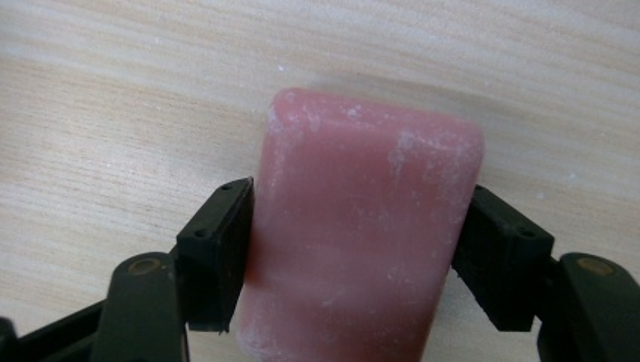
- How much distance separates the camera from the worktop near (113, 91), in centimetres? Round it. Answer 'unknown' if you can't see it.
= 11
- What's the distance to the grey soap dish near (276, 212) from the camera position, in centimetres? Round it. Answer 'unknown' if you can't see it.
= unknown
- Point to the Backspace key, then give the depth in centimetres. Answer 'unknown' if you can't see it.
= unknown
- How far does pixel (189, 128) sit from pixel (476, 77), in centimetres? Round it.
= 9
